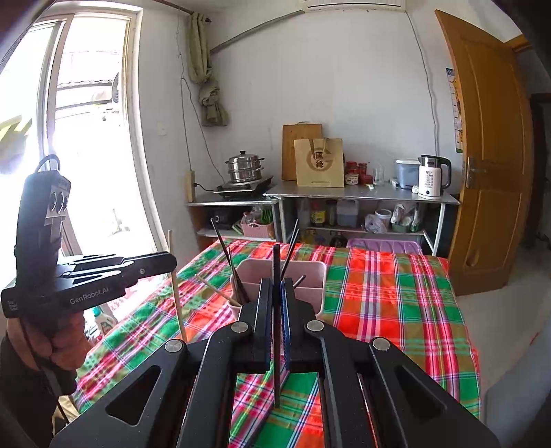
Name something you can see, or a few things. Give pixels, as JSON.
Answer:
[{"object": "black chopstick", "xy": [276, 262]}, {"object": "window", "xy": [86, 137]}]

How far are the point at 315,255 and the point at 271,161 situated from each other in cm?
124.0

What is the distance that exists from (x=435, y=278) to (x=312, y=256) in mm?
364

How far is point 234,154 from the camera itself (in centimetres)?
174.3

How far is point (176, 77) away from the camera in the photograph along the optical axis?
1172 millimetres

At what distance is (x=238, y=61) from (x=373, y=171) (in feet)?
4.74

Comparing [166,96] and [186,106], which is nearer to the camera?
[166,96]

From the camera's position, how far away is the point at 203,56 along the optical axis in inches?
47.69

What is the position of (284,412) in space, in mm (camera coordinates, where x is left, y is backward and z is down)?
(-16, -223, 262)

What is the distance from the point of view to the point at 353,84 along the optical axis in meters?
1.19

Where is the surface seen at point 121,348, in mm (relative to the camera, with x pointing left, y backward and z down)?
(341, -325, 260)

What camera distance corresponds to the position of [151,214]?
1.32 m

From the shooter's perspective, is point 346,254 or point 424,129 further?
point 424,129

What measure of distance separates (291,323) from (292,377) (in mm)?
281

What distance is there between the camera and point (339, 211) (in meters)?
1.48

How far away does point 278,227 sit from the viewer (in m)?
1.36

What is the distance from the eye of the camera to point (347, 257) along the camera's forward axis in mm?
580
